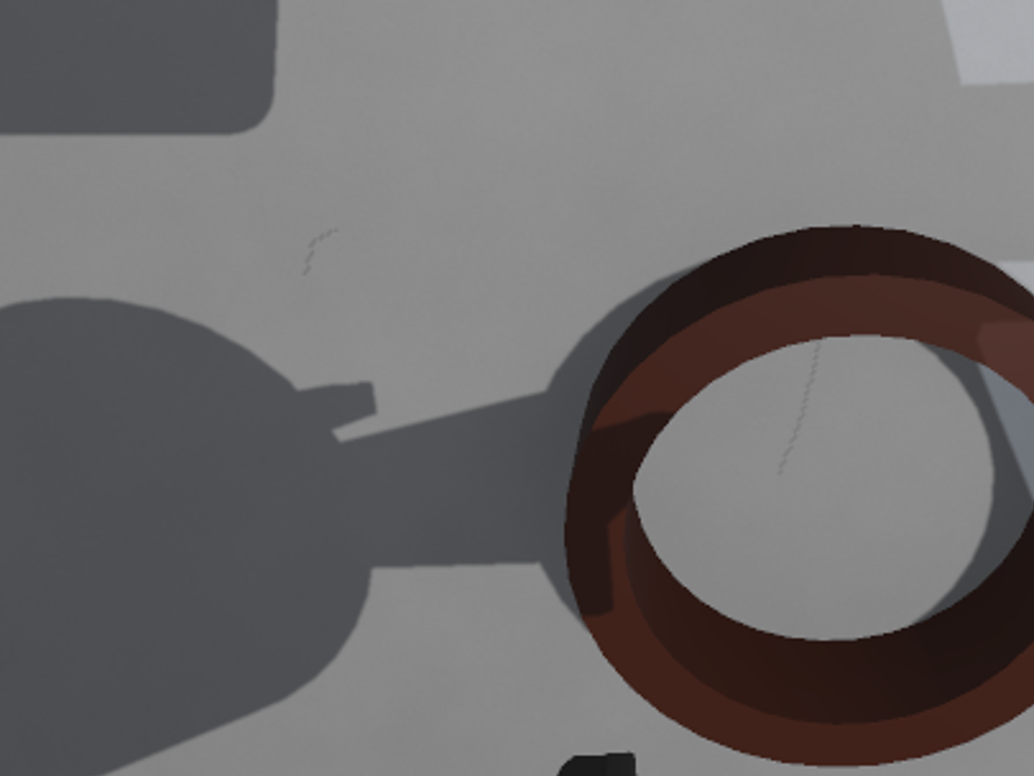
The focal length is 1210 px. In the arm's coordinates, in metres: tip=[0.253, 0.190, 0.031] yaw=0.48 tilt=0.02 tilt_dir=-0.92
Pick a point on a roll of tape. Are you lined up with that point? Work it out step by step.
Roll of tape: at (907, 667)
Where the gripper would land: (786, 328)
Gap right in the picture ≈ 0.023 m
Gap up in the picture ≈ -0.075 m
Picture right, in the arm's axes = (cos(yaw), sin(yaw)) = (cos(0.48), sin(0.48)) = (0.887, 0.462)
Picture up, in the arm's axes = (-sin(yaw), cos(yaw)) = (-0.462, 0.887)
Move = gap right × picture right + gap up × picture up = 0.023 × (0.887, 0.462) + (-0.075) × (-0.462, 0.887) = (0.055, -0.056) m
Target = tip + move = (0.253, 0.190) + (0.055, -0.056) = (0.308, 0.134) m
Distance to move = √(0.055² + (-0.056)²) = 0.078 m
Lined up (within 0.02 m)? 0.078 ≥ 0.02, so no
